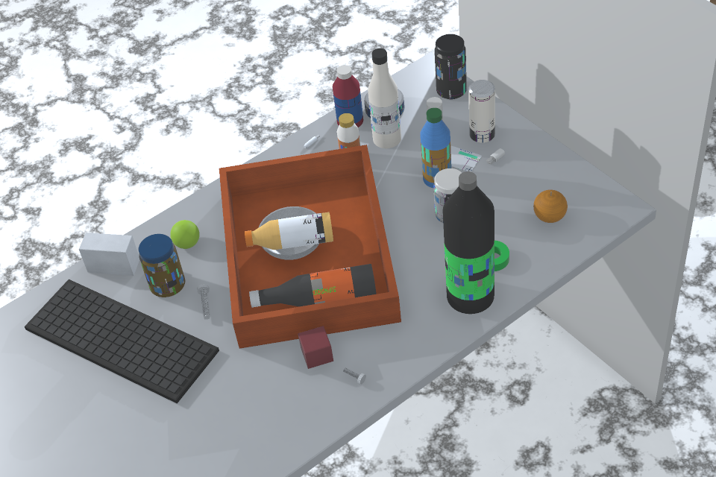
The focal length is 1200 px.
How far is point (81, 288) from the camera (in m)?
2.298
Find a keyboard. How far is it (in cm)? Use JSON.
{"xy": [123, 340], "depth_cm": 220.6}
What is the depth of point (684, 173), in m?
2.358
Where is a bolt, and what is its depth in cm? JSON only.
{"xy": [358, 376], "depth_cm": 211.3}
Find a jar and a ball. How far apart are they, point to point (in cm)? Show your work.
Jar: at (161, 265), depth ≈ 221.6 cm
Ball: at (184, 234), depth ≈ 232.6 cm
Gap in the image plane ≈ 6.4 cm
Depth gap = 232.6 − 221.6 = 11.0 cm
Straight-line distance = √(gap in the image plane² + depth gap²) = √(6.4² + 11.0²) = 12.7 cm
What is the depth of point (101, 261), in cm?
231.4
